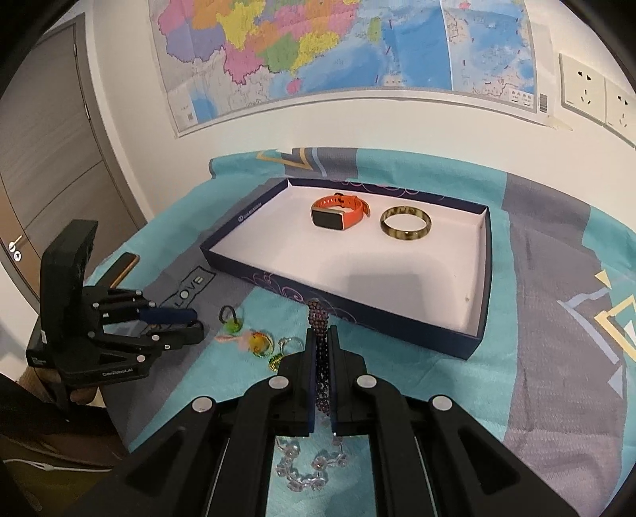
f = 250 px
Question: is the spot at pixel x=270, y=135 nearer to camera compared to the spot at pixel x=270, y=294
A: No
B: Yes
Answer: A

Question: how far the spot at pixel x=355, y=385 from the spot at pixel x=317, y=195
A: 7.4 in
B: 12.7 in
Answer: B

Question: i need the depth for the spot at pixel x=355, y=385
A: 3.0 in
B: 6.6 in
Answer: A

Question: Tell me the distance between the camera and the spot at pixel x=317, y=195.
A: 7.0 in
B: 14.1 in
Answer: B

Question: Which lies at a shorter distance from the camera: the spot at pixel x=208, y=271 or the spot at pixel x=507, y=291?
A: the spot at pixel x=507, y=291
B: the spot at pixel x=208, y=271
Answer: A

Question: Estimate depth: the spot at pixel x=165, y=178.
A: 16.1 in
B: 33.2 in
Answer: B

Question: Report the point-to-point distance between the spot at pixel x=507, y=291 and the spot at pixel x=270, y=294.
A: 3.3 in
B: 1.9 in
C: 9.3 in
D: 5.5 in
Answer: C

